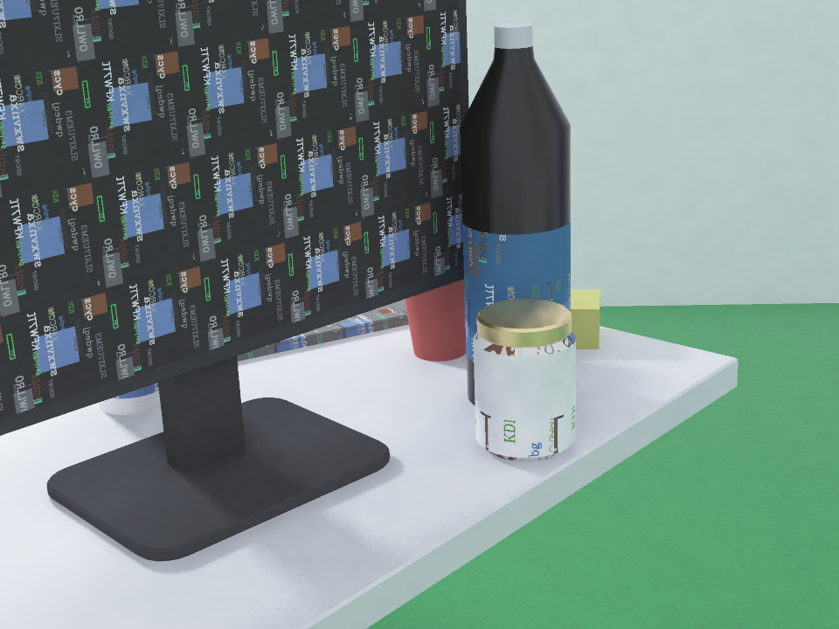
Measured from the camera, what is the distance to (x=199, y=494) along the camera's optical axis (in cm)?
91.8

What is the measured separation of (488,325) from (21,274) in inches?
13.18

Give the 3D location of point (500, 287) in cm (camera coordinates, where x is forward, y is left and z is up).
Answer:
(101.7, -6.4, 2.1)

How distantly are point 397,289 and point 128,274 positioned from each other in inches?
10.02

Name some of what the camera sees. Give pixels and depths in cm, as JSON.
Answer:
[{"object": "bottle", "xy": [514, 186], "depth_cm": 98.6}]

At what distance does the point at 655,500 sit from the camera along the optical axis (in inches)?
110.28

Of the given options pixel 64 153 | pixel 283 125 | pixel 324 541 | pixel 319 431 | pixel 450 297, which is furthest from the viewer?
pixel 450 297

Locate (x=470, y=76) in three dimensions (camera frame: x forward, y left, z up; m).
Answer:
(3.799, -0.152, 0.710)

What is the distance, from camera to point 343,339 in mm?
1236

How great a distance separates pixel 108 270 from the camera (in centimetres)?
85.7

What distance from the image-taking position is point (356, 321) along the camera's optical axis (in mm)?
1252

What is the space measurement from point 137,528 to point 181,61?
0.32 m

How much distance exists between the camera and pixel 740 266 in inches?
155.05

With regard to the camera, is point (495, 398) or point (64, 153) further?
point (495, 398)

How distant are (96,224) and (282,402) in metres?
0.28

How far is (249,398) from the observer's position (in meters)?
1.11

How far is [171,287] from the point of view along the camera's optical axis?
2.935 ft

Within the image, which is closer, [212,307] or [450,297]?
[212,307]
